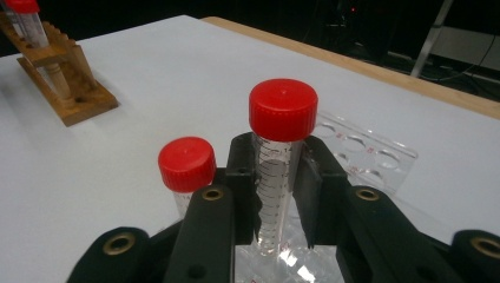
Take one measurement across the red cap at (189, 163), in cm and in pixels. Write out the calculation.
Physical span ~ 2.0 cm
Endpoints: (160, 172), (214, 157)
Span in pixels = sqrt((214 - 160)**2 + (172 - 157)**2) = 56 px
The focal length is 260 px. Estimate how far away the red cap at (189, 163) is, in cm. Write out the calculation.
Distance from the camera = focal length * physical span / span in pixels = 260 * 2.0 / 56 = 9.3 cm
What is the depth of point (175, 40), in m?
0.541
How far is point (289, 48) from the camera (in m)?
0.549
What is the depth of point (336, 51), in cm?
193.2
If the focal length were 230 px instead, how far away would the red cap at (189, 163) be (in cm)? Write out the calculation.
Distance from the camera = focal length * physical span / span in pixels = 230 * 2.0 / 56 = 8.2 cm
